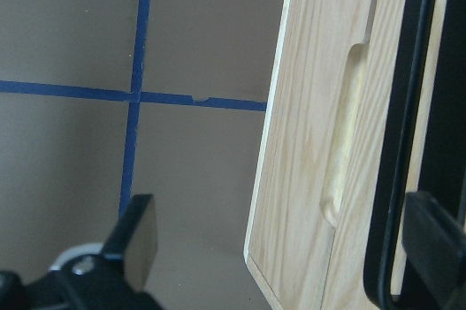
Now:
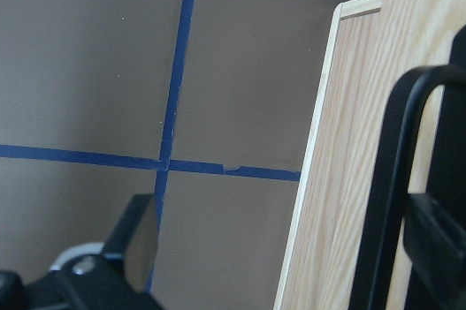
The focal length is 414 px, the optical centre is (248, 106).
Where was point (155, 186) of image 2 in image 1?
[127, 117]
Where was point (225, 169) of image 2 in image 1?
[195, 100]
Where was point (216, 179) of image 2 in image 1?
[186, 110]
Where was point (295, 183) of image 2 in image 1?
[262, 112]
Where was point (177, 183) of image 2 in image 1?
[149, 114]
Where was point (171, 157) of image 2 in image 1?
[142, 89]
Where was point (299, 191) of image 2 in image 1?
[266, 119]
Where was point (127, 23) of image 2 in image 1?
out of view
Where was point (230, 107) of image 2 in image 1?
[196, 40]
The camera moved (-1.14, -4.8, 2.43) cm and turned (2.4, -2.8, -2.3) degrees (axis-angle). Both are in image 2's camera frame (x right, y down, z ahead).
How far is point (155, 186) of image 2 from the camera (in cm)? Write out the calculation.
Same point in image 1: (127, 117)
Lens distortion: small
Without the rotation = (127, 117) rotated by (-2.4, 2.8, 2.3) degrees = (148, 130)
Disparity in y = 130 - 186 = -56 px
Pixels from centre = 130 - 106 = 24 px
Depth = (focal length × move down - pixels from centre × move ahead) / disparity = (414 × (-4.8) - 24 × 2.43) / (-56) = (-1987.2 - 58.32) / (-56) = -2045.52 / (-56) = 36.5 cm
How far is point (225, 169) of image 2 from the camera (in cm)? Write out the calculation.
Same point in image 1: (195, 100)
Lens distortion: small
Without the rotation = (195, 100) rotated by (-2.4, 2.8, 2.3) degrees = (215, 116)
Disparity in y = 116 - 169 = -53 px
Pixels from centre = 116 - 106 = 10 px
Depth = (focal length × move down - pixels from centre × move ahead) / disparity = (414 × (-4.8) - 10 × 2.43) / (-53) = (-1987.2 - 24.3) / (-53) = -2011.5 / (-53) = 38.0 cm
